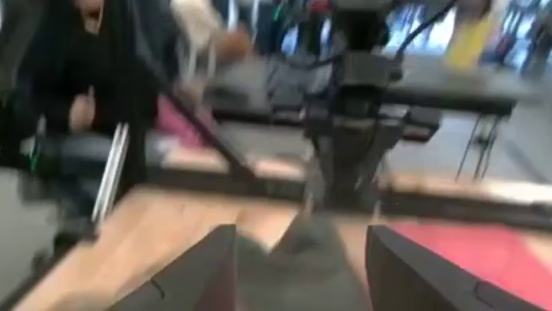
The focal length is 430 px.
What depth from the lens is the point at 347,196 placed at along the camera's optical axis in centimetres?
70.3

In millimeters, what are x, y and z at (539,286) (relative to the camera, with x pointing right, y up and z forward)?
(330, -164, 542)

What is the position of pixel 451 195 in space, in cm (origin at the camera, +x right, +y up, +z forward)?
(29.7, -6.8, 74.0)

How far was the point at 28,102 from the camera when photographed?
728mm

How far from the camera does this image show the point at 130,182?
0.733 meters

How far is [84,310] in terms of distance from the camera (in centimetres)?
46.7

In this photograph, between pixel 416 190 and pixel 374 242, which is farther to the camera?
pixel 416 190

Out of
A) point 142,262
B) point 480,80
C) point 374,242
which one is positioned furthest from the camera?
point 480,80

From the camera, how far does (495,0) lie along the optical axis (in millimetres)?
917

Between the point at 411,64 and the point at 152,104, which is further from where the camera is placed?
the point at 411,64

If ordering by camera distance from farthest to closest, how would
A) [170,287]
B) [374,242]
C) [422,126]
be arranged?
[422,126] > [374,242] > [170,287]

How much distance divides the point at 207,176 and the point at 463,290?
705mm

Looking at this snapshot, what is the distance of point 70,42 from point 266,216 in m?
0.441

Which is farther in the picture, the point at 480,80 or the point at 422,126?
the point at 480,80

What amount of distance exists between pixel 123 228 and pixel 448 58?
0.864 metres

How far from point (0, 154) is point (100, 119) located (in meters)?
0.211

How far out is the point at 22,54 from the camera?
2.226ft

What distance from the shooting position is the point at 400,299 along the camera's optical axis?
8.6 centimetres

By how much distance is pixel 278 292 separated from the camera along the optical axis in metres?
0.464

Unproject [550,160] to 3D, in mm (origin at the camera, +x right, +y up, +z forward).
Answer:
(2039, -42, 3259)

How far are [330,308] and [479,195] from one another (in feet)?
1.403

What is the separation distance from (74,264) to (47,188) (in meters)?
0.312

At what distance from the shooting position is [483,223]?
681mm
